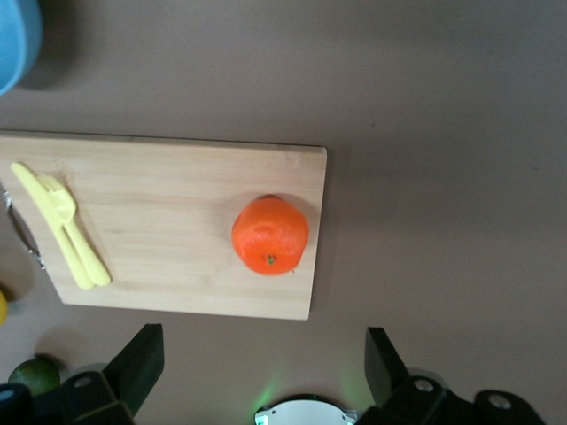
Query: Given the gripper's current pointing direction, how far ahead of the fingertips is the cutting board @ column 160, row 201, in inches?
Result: about 8 in
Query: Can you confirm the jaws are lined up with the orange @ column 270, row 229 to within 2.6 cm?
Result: nope
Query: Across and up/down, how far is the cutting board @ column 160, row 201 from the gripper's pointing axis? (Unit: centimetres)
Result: left: 12 cm, up: 6 cm
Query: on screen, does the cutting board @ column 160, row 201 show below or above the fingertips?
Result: above
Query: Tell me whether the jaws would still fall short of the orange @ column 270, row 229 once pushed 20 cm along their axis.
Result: nope
